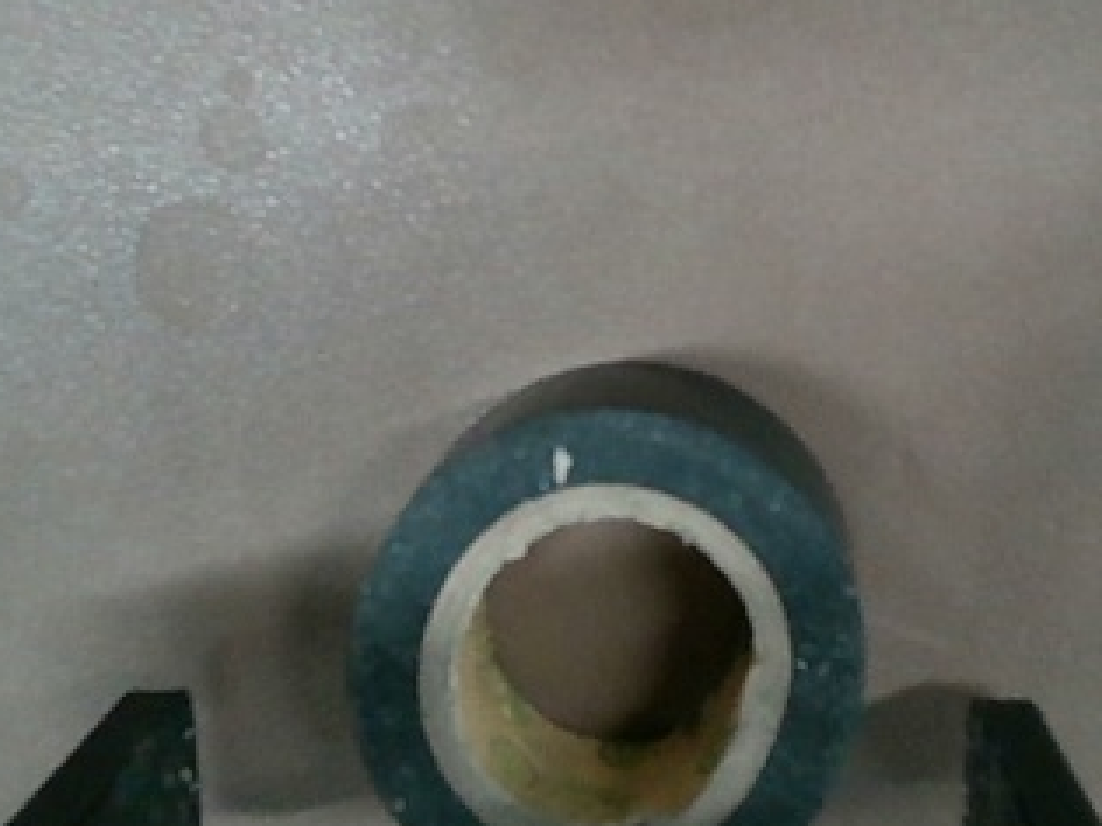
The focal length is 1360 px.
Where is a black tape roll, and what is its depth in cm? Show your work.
Location: (564, 824)
Edge pixels: (355, 644), (862, 644)
Size in the image = 862 - 355 = 507 px
Real size ≈ 4.8 cm
Depth = focal length · real size / size in the image = 1360 · 4.8 / 507 = 12.9 cm
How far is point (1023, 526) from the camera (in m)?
0.143
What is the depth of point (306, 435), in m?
0.143
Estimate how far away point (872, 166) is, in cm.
13.6
